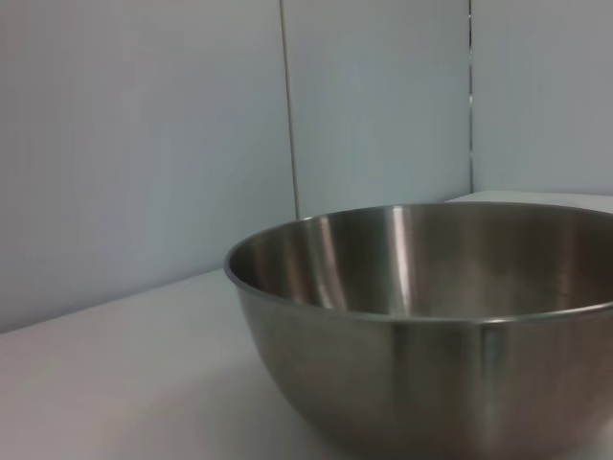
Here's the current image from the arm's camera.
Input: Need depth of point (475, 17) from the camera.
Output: Point (475, 17) sits 89.8 centimetres from the camera.
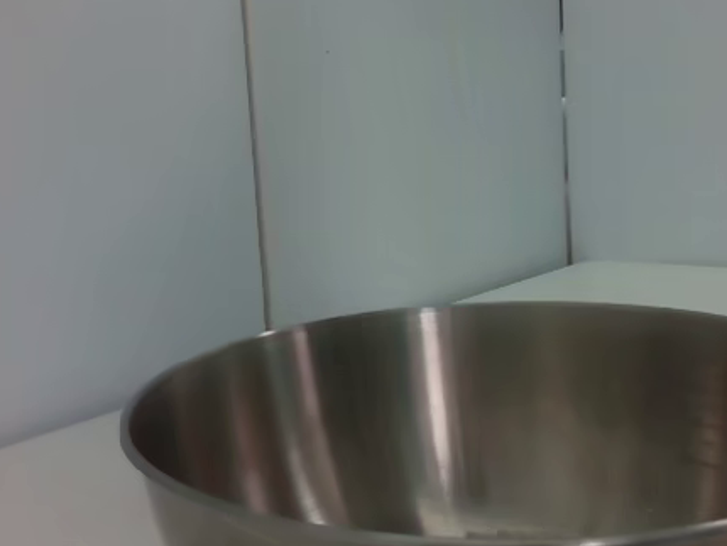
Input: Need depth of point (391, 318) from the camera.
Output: Point (391, 318) sits 39.2 centimetres from the camera.
